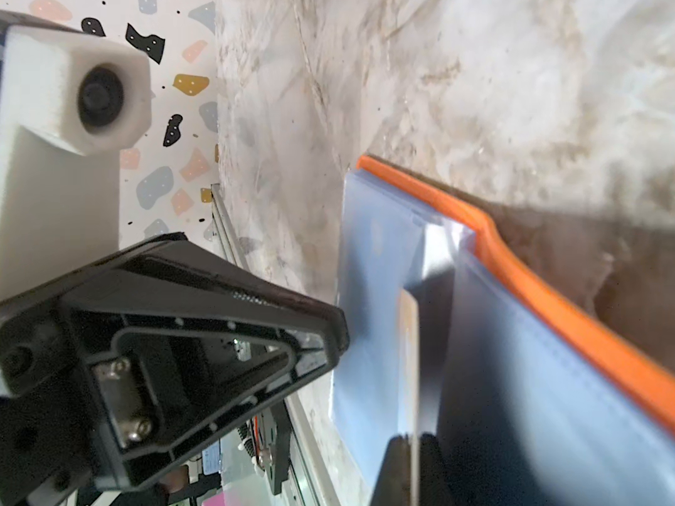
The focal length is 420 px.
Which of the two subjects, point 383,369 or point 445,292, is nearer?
point 445,292

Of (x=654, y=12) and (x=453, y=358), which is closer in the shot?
(x=654, y=12)

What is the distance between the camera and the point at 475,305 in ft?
0.296

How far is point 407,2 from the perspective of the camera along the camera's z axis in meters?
0.120

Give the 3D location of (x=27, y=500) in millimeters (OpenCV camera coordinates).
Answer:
(-85, 65, 144)

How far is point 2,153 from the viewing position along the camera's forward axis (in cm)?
14.0

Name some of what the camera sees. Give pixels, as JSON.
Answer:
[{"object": "card", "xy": [408, 359]}]

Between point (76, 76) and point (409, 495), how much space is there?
13.4 cm

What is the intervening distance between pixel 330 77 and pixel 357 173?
0.052 meters

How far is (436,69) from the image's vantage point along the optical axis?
4.29 inches

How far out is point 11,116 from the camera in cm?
13.6

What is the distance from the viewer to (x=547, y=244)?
80 millimetres

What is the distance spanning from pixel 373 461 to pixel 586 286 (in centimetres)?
10.4

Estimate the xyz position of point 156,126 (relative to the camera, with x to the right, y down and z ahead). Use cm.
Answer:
(-22.6, -15.6, 58.7)

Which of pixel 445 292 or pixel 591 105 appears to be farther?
pixel 445 292

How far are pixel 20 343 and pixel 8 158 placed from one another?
5.0 cm

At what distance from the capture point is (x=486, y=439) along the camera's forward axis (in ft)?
0.286

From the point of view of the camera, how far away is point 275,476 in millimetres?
327
